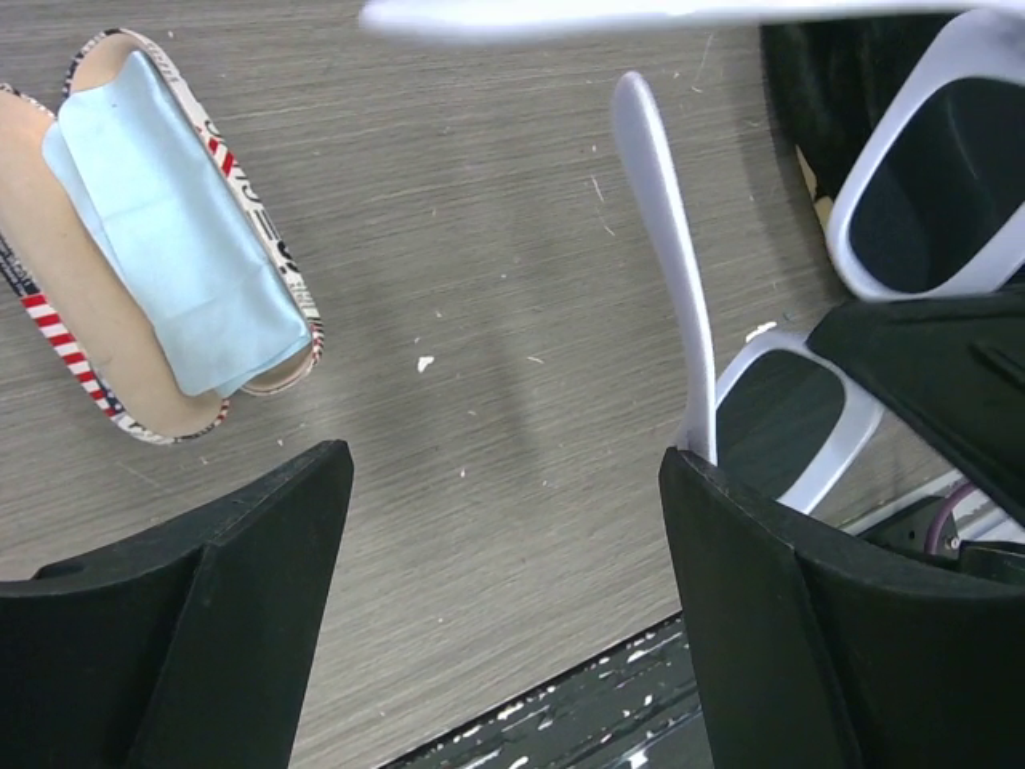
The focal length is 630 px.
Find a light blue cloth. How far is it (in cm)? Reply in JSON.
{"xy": [148, 191], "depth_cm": 27.2}
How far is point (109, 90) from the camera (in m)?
0.264
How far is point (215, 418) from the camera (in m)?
0.276
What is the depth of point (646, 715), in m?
0.376
